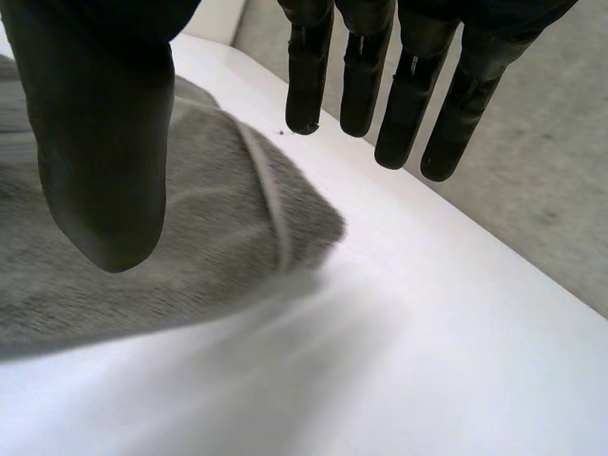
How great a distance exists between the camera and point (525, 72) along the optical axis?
0.561m

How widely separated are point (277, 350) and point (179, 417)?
0.237ft

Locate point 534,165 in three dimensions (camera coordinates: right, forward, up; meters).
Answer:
(0.361, 0.573, 0.091)

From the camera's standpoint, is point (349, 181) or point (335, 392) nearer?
point (335, 392)

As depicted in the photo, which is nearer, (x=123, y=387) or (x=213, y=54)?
(x=123, y=387)

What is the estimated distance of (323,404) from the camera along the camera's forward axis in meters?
0.217

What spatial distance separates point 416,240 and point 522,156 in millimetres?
270

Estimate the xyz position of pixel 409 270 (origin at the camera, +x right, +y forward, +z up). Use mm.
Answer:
(114, 390, -47)

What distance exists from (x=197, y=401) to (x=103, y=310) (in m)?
0.072

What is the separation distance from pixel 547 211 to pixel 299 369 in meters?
0.523

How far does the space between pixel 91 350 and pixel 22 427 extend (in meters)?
0.040

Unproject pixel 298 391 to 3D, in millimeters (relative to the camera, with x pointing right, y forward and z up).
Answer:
(-1, 217, -97)

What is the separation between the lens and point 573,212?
21.69 inches

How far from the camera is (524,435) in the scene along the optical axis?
0.272 metres

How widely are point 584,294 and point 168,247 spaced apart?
0.604 meters

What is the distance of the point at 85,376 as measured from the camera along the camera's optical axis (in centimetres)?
17.2

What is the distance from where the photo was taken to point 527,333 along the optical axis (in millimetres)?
397

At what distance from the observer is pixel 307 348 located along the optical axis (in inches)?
9.66

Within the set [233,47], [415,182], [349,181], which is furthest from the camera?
[233,47]

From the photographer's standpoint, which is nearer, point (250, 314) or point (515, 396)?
point (250, 314)

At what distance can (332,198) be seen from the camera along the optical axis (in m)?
0.449

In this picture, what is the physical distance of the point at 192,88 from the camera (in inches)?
20.58

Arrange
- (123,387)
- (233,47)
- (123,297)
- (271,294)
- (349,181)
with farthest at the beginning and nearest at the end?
(233,47) > (349,181) > (271,294) > (123,297) > (123,387)
